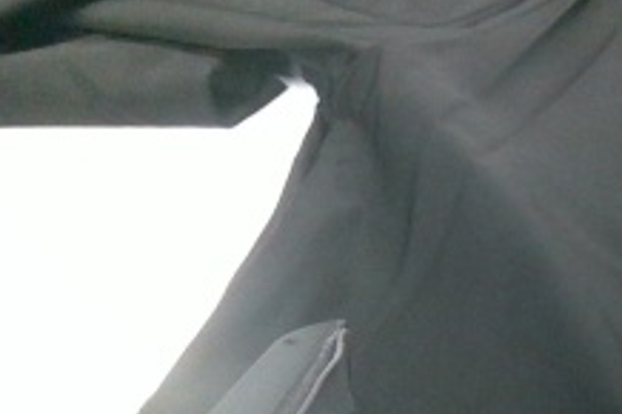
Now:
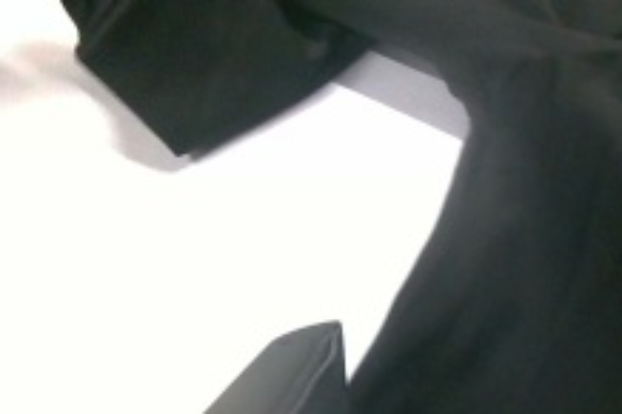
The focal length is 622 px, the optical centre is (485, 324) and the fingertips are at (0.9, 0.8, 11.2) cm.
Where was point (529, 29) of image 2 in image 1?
[355, 20]
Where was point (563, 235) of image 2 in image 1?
[390, 217]
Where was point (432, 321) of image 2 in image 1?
[263, 302]
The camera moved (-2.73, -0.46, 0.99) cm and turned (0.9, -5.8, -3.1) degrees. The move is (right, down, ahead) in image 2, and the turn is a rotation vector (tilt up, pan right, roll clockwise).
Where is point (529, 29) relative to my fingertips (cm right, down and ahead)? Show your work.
Same point in image 1: (355, 20)
Lens distortion: small
Without the rotation = (355, 20) rotated by (-0.9, 5.8, 3.1) degrees = (436, 32)
Shift in x = 436 − 529 = -93 px
Pixels from centre = 436 − 485 = -49 px
Depth = (focal length × move right − pixels from centre × move ahead) ÷ shift = (622 × (-2.73) − (-49) × 0.99) ÷ (-93) = (-1698.06 − (-48.51)) ÷ (-93) = -1649.55 ÷ (-93) = 17.7 cm
Right of the camera = (x − centre x) × depth ÷ focal length = (529 − 485) × 17.7 ÷ 622 = 1.3 cm
Down from the camera = (y − centre y) × depth ÷ focal length = (29 − 324) × 17.7 ÷ 622 = -8.4 cm
From the fingertips = (right, down, depth) − fingertips = (1.3, -8.4, 17.7) − (0.9, 0.8, 11.2) = (0.4, -9.2, 6.5) cm
Between the fingers? no
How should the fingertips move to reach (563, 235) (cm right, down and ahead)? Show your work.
Same point in image 1: (390, 217)
Lens distortion: small
Without the rotation = (390, 217) rotated by (-0.9, 5.8, 3.1) degrees = (459, 225)
Shift in x = 459 − 563 = -104 px
Pixels from centre = 459 − 485 = -26 px
Depth = (focal length × move right − pixels from centre × move ahead) ÷ shift = (622 × (-2.73) − (-26) × 0.99) ÷ (-104) = (-1698.06 − (-25.74)) ÷ (-104) = -1672.32 ÷ (-104) = 16.1 cm
Right of the camera = (x − centre x) × depth ÷ focal length = (563 − 485) × 16.1 ÷ 622 = 2.0 cm
Down from the camera = (y − centre y) × depth ÷ focal length = (235 − 324) × 16.1 ÷ 622 = -2.3 cm
From the fingertips = (right, down, depth) − fingertips = (2.0, -2.3, 16.1) − (0.9, 0.8, 11.2) = (1.1, -3.1, 4.9) cm
Between the fingers? no
